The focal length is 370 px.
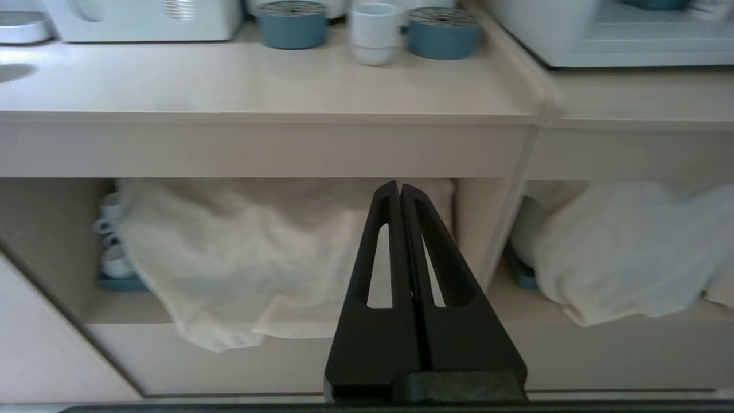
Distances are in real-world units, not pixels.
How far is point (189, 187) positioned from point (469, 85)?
58.9 centimetres

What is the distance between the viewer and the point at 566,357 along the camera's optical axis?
0.91 meters

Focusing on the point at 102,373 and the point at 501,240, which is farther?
the point at 102,373

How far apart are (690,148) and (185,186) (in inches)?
33.80

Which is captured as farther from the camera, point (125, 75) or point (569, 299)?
point (569, 299)

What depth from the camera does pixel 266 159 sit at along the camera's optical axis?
499 millimetres

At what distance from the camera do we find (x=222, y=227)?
2.461ft

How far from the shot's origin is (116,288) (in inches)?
32.41

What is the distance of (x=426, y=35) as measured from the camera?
22.75 inches

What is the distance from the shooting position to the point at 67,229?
736mm

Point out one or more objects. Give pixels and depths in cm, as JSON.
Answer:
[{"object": "small plain white cup", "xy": [374, 32], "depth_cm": 53.3}]

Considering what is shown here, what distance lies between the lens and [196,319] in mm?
774

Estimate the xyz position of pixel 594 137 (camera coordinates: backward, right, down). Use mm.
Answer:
(-484, 296, -94)

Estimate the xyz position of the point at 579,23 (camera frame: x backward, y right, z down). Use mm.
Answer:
(-507, 290, -253)

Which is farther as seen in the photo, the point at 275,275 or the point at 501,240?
the point at 275,275

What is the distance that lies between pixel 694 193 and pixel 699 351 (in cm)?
48.3

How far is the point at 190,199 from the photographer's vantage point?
2.544 feet

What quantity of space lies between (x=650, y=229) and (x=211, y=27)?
0.90 meters
